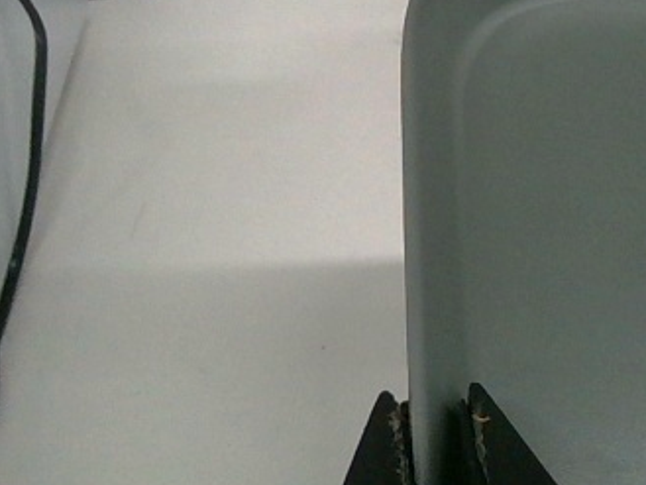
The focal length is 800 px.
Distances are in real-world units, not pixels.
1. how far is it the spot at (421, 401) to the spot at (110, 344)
0.249 metres
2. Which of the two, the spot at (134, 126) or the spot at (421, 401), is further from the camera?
the spot at (134, 126)
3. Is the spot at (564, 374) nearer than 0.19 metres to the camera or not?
yes
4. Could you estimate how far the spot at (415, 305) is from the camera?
0.103 metres
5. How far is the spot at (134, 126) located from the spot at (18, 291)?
0.110 metres
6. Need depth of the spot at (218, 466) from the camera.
0.283 metres
